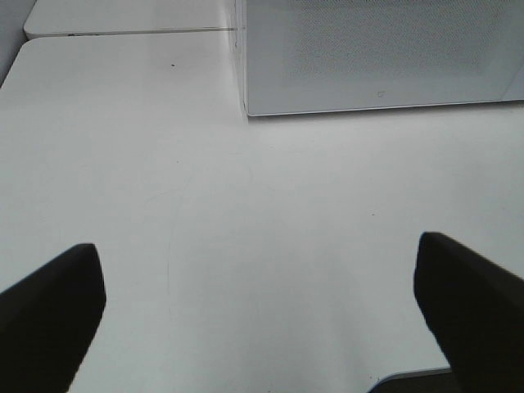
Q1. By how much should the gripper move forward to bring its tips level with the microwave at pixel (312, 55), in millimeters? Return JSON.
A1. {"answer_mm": 378}

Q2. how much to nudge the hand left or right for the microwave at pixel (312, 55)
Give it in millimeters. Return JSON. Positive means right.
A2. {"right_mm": 64}

